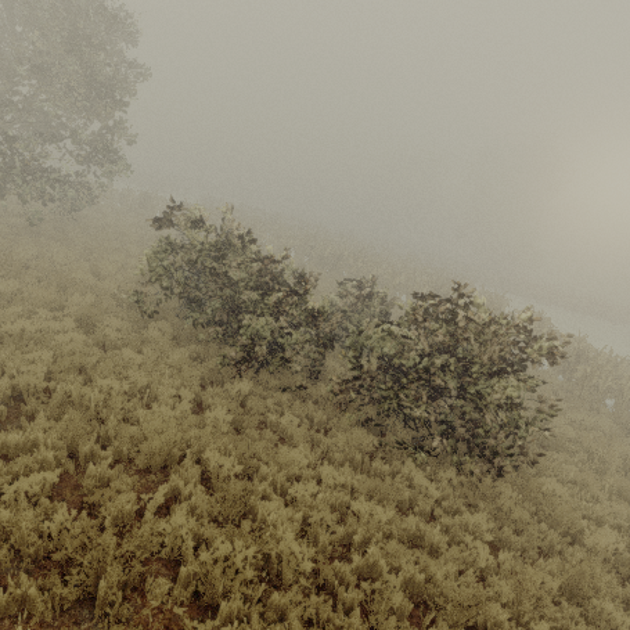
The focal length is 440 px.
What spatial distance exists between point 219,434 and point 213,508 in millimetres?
2094

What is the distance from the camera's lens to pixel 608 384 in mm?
16297

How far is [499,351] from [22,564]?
24.1ft

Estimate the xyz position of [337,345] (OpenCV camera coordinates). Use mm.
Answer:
(629, 869, 13555)

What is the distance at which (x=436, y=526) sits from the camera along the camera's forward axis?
7594mm

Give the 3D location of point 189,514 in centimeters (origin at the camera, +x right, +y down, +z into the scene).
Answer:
(-176, 273, 625)

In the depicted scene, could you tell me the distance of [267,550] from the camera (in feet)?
18.5

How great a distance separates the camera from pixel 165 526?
544cm

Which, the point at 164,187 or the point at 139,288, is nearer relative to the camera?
the point at 139,288

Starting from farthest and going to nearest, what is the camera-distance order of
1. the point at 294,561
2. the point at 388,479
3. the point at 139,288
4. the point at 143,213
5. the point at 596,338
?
the point at 596,338, the point at 143,213, the point at 139,288, the point at 388,479, the point at 294,561

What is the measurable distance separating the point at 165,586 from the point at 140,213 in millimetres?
25973

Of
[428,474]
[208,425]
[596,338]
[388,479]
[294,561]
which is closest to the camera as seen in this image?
[294,561]

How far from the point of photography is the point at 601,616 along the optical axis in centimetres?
665

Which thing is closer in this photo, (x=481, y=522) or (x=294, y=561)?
(x=294, y=561)

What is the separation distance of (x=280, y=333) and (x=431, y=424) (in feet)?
13.8

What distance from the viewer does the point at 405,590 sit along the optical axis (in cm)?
629

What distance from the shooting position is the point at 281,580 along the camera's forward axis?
582 cm

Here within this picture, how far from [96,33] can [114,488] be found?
18.3 meters

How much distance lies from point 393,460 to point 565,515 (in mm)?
3011

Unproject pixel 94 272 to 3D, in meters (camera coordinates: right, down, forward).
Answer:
(-7.48, -1.49, 14.52)

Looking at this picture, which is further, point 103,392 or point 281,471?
point 103,392
